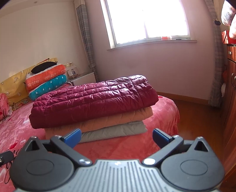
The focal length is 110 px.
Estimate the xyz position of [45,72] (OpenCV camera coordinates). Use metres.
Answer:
(-1.055, -0.444, 1.260)

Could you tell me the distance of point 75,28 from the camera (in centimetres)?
181.7

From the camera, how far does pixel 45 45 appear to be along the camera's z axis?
1511mm

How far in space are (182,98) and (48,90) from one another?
6.513ft

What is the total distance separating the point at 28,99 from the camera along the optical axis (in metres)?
1.30

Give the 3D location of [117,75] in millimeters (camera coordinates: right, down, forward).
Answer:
(-22, -530, 1996)

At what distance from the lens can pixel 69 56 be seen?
6.391 feet

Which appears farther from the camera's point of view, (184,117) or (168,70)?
(168,70)

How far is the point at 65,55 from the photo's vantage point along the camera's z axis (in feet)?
6.16

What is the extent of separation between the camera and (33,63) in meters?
1.45

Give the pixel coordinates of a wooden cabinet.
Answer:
(231, 94)

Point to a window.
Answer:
(147, 22)

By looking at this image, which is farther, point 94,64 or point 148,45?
point 94,64

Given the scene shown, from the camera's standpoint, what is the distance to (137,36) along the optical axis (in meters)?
1.52

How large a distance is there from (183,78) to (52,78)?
74.57 inches

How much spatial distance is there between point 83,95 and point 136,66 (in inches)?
59.48

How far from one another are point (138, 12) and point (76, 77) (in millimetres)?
1626

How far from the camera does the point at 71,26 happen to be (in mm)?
1735

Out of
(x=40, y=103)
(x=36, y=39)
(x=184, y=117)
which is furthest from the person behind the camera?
(x=36, y=39)
